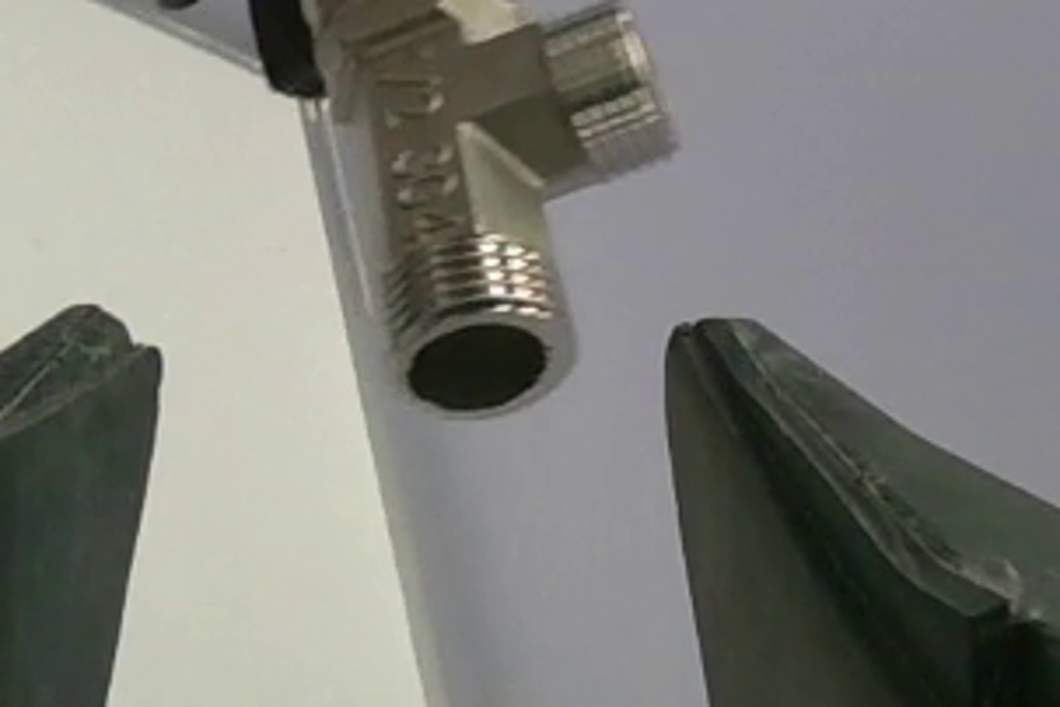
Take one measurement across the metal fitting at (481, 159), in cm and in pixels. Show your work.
Physical size ≈ 3.3 cm
Endpoints: (377, 184), (666, 117)
Size in pixels = √((666 − 377)² + (184 − 117)²) = 297 px
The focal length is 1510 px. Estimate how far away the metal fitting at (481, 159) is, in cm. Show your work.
Depth = focal length × physical size / size in pixels = 1510 × 3.3 / 297 = 16.8 cm
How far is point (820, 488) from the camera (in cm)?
9.6
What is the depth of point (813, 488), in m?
0.096
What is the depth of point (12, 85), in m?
0.837
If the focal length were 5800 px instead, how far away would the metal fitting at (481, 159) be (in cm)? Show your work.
Depth = focal length × physical size / size in pixels = 5800 × 3.3 / 297 = 64.4 cm
